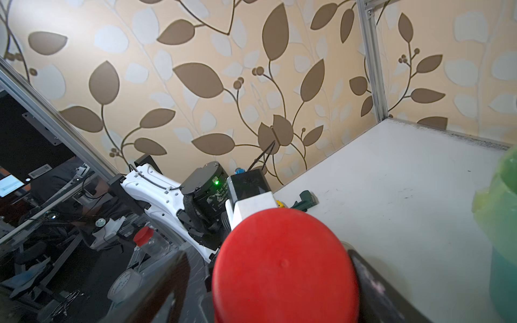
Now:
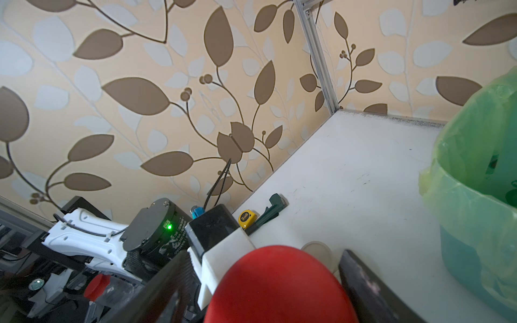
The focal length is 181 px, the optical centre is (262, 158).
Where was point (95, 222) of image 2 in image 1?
[158, 177]
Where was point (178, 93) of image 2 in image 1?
[232, 81]
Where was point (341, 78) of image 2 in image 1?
[396, 84]
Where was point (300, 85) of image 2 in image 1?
[349, 87]
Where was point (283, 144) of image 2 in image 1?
[321, 144]
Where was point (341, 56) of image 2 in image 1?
[400, 60]
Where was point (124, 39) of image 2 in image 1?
[196, 29]
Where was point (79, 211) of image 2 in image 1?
[147, 165]
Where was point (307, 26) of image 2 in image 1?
[366, 26]
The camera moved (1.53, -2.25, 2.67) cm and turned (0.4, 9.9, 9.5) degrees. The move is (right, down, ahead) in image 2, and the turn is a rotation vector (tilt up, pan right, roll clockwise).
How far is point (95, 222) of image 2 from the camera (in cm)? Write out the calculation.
Same point in image 1: (158, 177)
Lens distortion: small
Without the rotation = (158, 177) rotated by (-0.4, -9.9, -9.5) degrees = (117, 203)
Disparity in x = 117 − 95 = 22 px
Pixels from centre = 117 − 262 = -145 px
Depth = (focal length × move right − pixels from centre × move ahead) ÷ disparity = (181 × 1.53 − (-145) × 2.67) ÷ 22 = (276.93 − (-387.15)) ÷ 22 = 664.08 ÷ 22 = 30.2 cm
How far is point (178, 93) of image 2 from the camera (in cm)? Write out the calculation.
Same point in image 1: (232, 81)
Lens distortion: small, but non-square pixels can throw off triangulation
Estimated depth ≈ 56.9 cm
